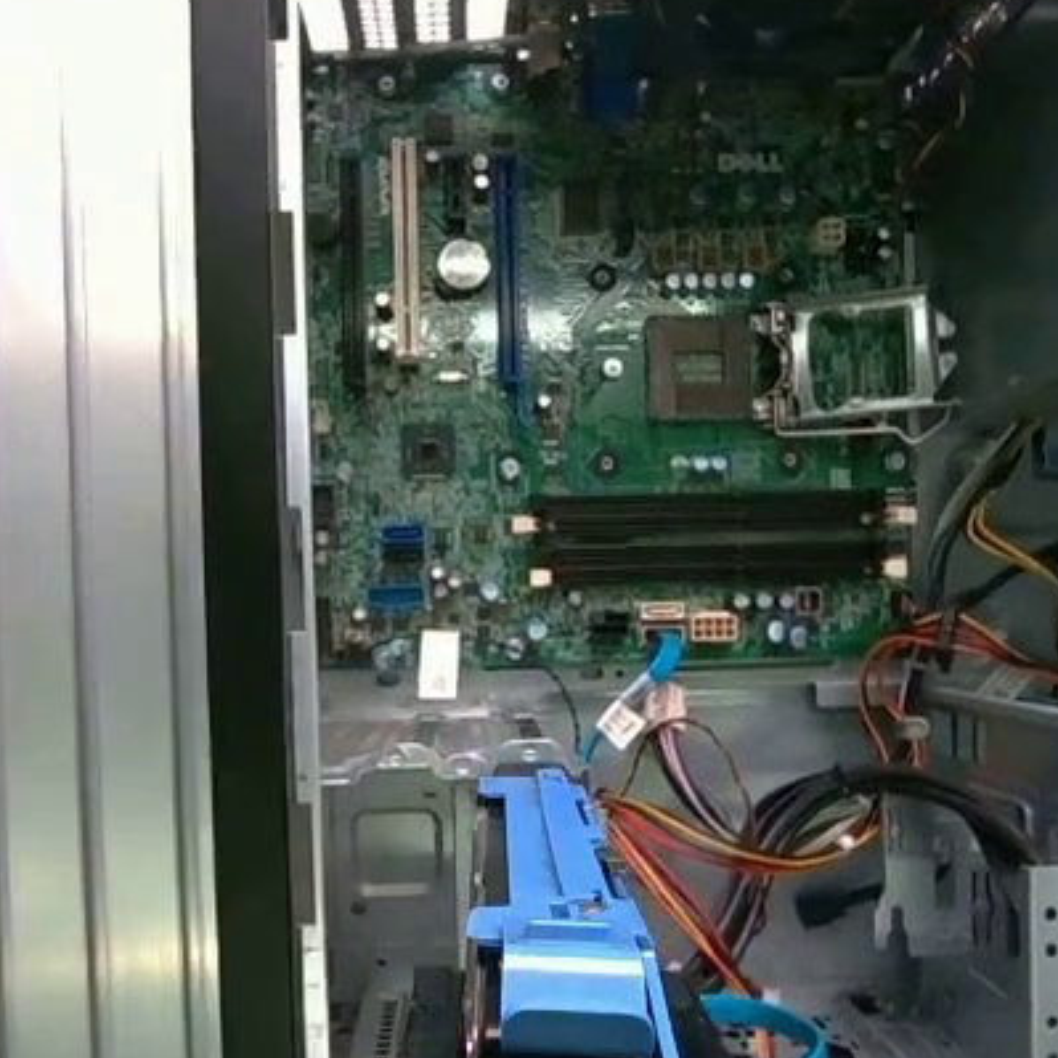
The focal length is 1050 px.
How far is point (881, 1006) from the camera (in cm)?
43.9
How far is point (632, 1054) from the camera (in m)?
0.115
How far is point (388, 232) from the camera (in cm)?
41.5
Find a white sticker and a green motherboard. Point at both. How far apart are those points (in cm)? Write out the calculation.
White sticker: pixel (441, 648), depth: about 36.5 cm
Green motherboard: pixel (560, 465), depth: about 42.1 cm
Offset in the image plane: about 8.4 cm
Depth offset = 42.1 - 36.5 = 5.6 cm
Straight-line distance = sqrt(offset in the image plane^2 + depth offset^2) = sqrt(8.4^2 + 5.6^2) = 10.1 cm
